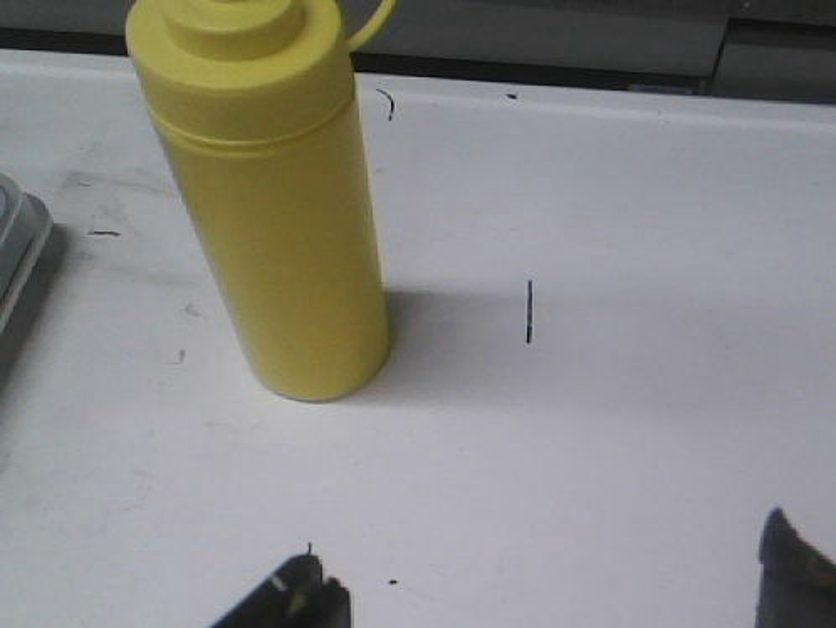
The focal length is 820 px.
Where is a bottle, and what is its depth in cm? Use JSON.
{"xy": [247, 79], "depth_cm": 22.7}
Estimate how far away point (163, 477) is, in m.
0.336
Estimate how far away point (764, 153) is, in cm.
47.1
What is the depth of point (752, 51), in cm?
47.4
